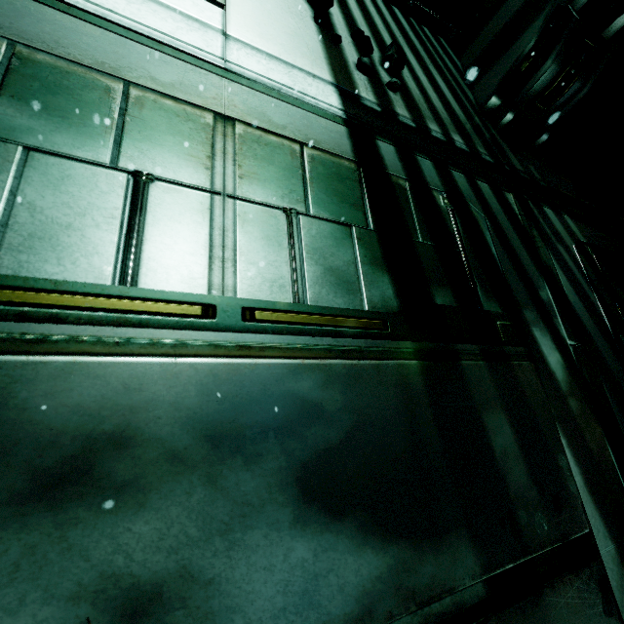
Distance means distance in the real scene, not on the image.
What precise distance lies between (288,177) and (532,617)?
1.55 meters

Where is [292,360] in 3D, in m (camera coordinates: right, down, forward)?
(-0.05, 0.13, 0.85)

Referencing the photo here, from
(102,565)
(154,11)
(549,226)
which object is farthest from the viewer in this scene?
(549,226)

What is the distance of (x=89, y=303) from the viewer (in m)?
0.69

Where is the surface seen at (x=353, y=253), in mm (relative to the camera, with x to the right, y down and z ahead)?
(148, -208, 1117)

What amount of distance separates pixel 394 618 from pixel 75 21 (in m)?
1.85

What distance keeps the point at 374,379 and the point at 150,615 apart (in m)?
0.71

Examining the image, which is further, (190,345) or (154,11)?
(154,11)

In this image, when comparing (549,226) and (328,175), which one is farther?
(549,226)

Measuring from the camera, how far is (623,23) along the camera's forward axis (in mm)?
1940

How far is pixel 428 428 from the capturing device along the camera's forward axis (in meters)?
0.98

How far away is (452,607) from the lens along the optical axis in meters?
0.81

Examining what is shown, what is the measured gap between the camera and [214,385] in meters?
0.74

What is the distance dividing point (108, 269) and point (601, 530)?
188 cm

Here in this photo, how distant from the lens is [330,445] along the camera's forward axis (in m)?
0.81

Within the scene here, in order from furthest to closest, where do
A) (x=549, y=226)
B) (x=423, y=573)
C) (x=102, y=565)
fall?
(x=549, y=226)
(x=423, y=573)
(x=102, y=565)

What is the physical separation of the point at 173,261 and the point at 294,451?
1.89ft

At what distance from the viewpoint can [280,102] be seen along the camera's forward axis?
4.05 feet

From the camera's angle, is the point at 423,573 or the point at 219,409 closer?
the point at 219,409

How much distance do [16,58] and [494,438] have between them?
1817 mm

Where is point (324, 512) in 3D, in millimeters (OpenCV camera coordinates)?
(29, 481, 749)

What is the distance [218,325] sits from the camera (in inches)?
31.4

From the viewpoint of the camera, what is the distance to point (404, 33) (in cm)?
204
